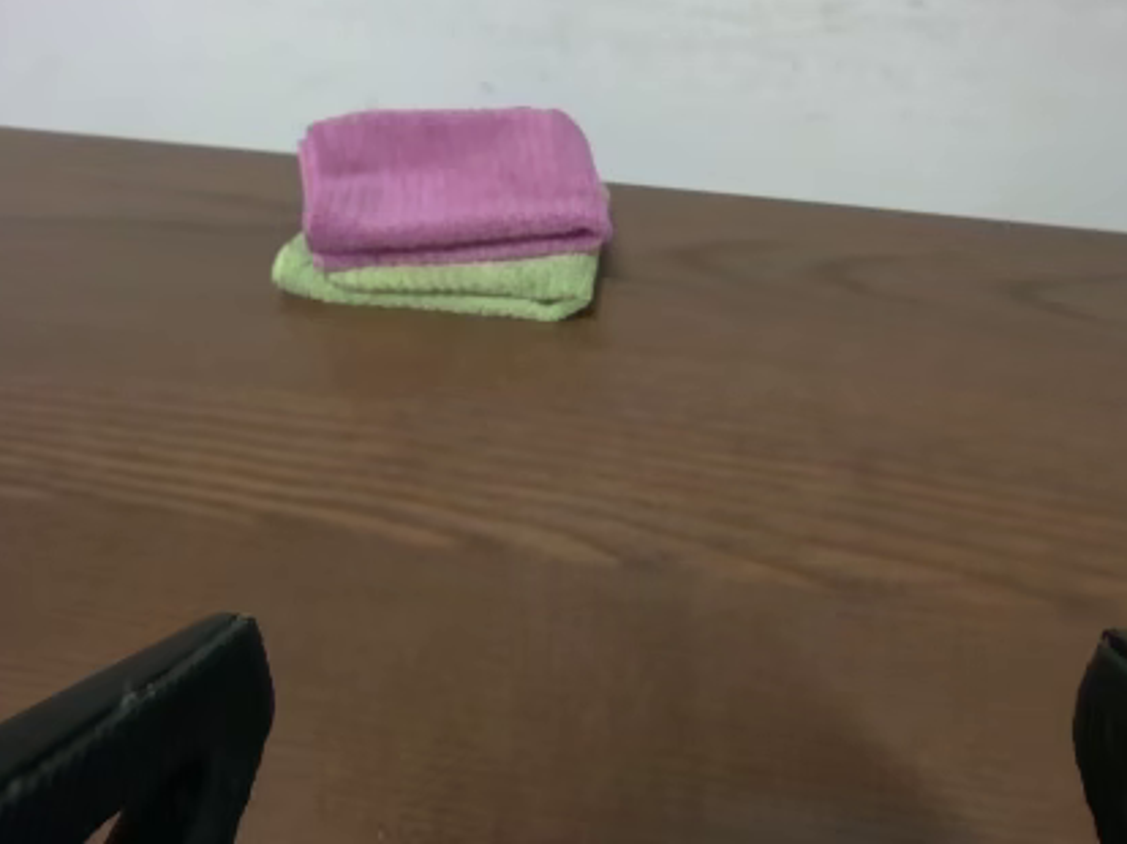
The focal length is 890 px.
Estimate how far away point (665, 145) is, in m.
0.64
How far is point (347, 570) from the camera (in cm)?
31.5
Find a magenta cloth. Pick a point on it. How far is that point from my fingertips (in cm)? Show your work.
Where the fingertips would meet: at (658, 668), depth ≈ 9.5 cm
Magenta cloth: at (439, 186), depth ≈ 46.6 cm
Forward = object depth − fingertip depth = 46.6 − 9.5 = 37.1 cm
Right of the fingertips ≈ -11.9 cm
Down from the fingertips ≈ -12.3 cm
Distance = √(forward² + right² + down²) = √(37.1² + (-11.9)² + (-12.3)²) = 40.9 cm
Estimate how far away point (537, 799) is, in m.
0.25
